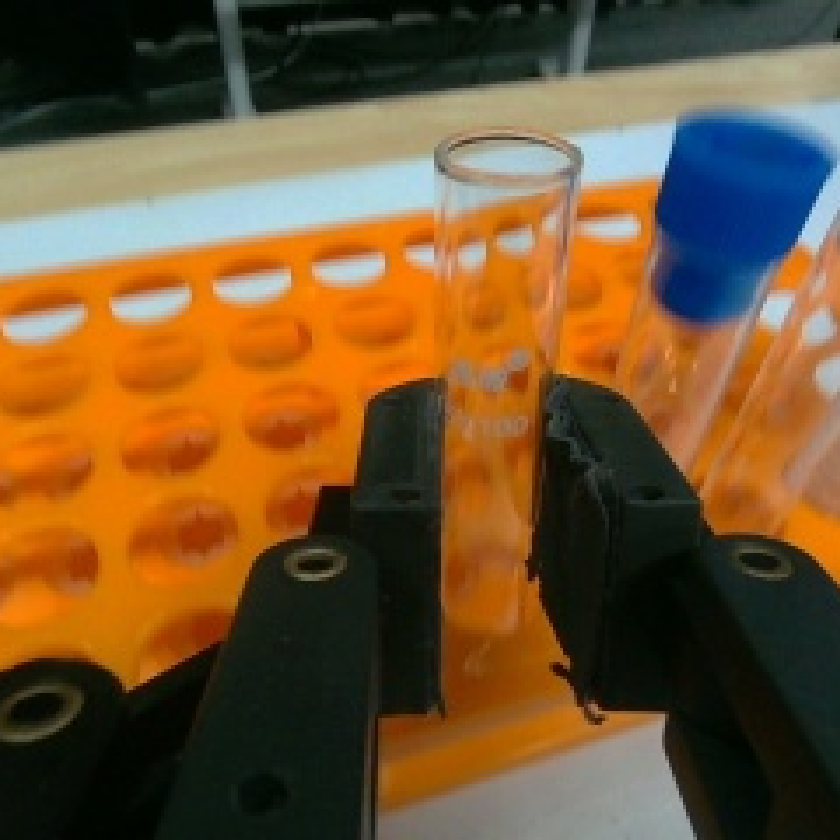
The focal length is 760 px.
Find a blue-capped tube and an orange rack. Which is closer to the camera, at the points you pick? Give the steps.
Blue-capped tube: at (747, 169), depth ≈ 7.5 cm
Orange rack: at (1, 463), depth ≈ 13.8 cm
Compare the depths: 7.5 < 13.8
Closer: blue-capped tube
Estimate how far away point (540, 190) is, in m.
0.070
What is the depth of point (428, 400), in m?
0.091
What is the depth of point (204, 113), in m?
1.665
